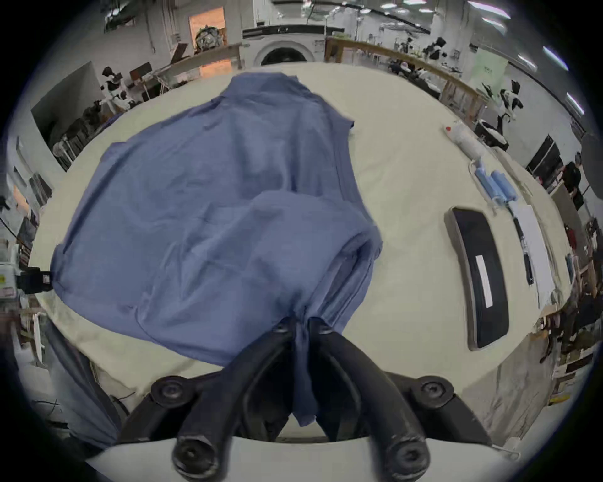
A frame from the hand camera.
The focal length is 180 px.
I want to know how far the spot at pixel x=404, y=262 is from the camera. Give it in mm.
152 mm.
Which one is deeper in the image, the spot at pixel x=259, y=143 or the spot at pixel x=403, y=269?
The spot at pixel x=259, y=143.
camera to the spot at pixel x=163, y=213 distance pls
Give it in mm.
165 mm.
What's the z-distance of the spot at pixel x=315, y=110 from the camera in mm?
251 mm.
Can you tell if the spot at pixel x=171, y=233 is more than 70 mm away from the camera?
Yes.
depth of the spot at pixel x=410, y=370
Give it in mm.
109 mm.
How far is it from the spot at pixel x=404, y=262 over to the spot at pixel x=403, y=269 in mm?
7 mm.
